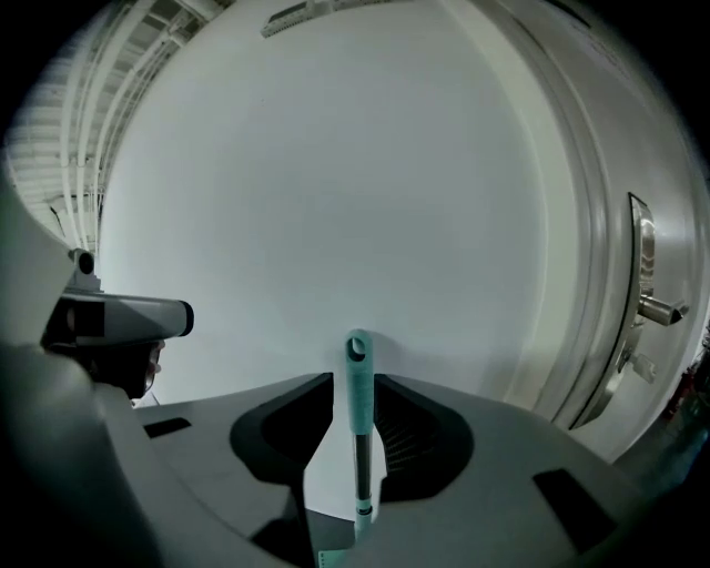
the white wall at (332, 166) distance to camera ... 115 millimeters
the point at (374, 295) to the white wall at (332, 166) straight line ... 106 millimeters
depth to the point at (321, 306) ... 138 millimeters
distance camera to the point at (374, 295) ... 126 millimeters
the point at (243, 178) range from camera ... 134 millimeters
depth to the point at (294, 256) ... 136 millimeters
